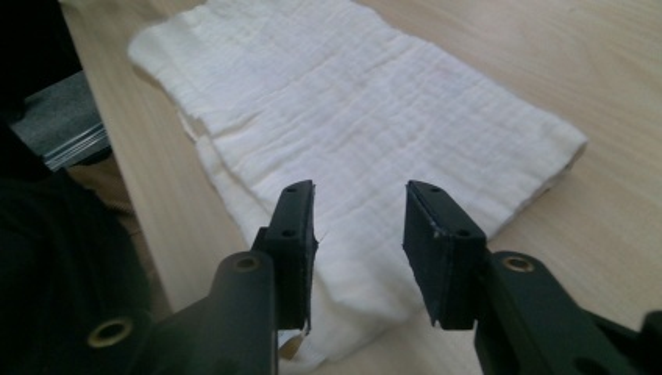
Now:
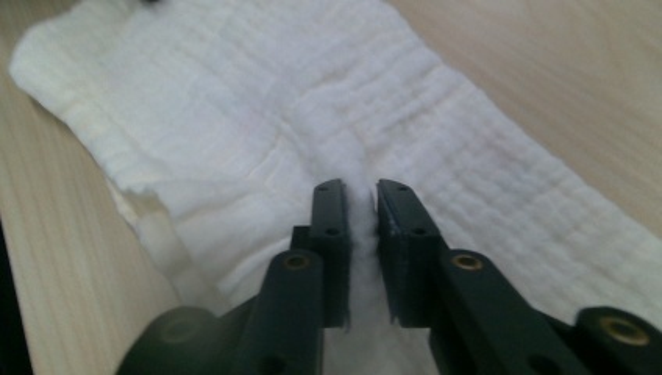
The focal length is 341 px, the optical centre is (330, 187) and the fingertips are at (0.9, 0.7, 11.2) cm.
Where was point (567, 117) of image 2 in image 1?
[562, 110]
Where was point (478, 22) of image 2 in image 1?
[485, 50]
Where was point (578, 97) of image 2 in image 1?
[569, 96]
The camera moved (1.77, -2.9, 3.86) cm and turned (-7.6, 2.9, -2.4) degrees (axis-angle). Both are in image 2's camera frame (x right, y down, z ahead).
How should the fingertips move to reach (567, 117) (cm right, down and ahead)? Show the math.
Match in image 1: (562, 110)
Lens distortion: small
With the camera's turn undone = (562, 110) rotated by (7.6, -2.9, 2.4) degrees = (549, 74)
Parallax in y = 74 − 117 = -43 px
Pixels from centre = 74 − 187 = -113 px
Depth = (focal length × move down − pixels from centre × move ahead) / parallax = (341 × (-2.9) − (-113) × 3.86) / (-43) = (-988.9 − (-436.18)) / (-43) = -552.72 / (-43) = 12.9 cm
Right of the camera = (x − centre x) × depth / focal length = (567 − 330) × 12.9 / 341 = 9.0 cm
Down from the camera = (y − centre y) × depth / focal length = (117 − 187) × 12.9 / 341 = -2.6 cm
Offset = (right, down, depth) − fingertips = (9.0, -2.6, 12.9) − (0.9, 0.7, 11.2) = (8.1, -3.3, 1.7) cm
Would closing now pinch that exact spot? no
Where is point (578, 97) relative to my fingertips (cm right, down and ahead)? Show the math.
Match in image 1: (569, 96)
Lens distortion: small
With the camera's turn undone = (569, 96) rotated by (7.6, -2.9, 2.4) degrees = (558, 60)
Parallax in y = 60 − 97 = -37 px
Pixels from centre = 60 − 187 = -127 px
Depth = (focal length × move down − pixels from centre × move ahead) / parallax = (341 × (-2.9) − (-127) × 3.86) / (-37) = (-988.9 − (-490.22)) / (-37) = -498.68 / (-37) = 13.5 cm
Right of the camera ≈ 10.0 cm
Down from the camera ≈ -3.6 cm
Offset = (right, down, depth) − fingertips = (10.0, -3.6, 13.5) − (0.9, 0.7, 11.2) = (9.1, -4.3, 2.3) cm
Would closing now pinch that exact spot? no
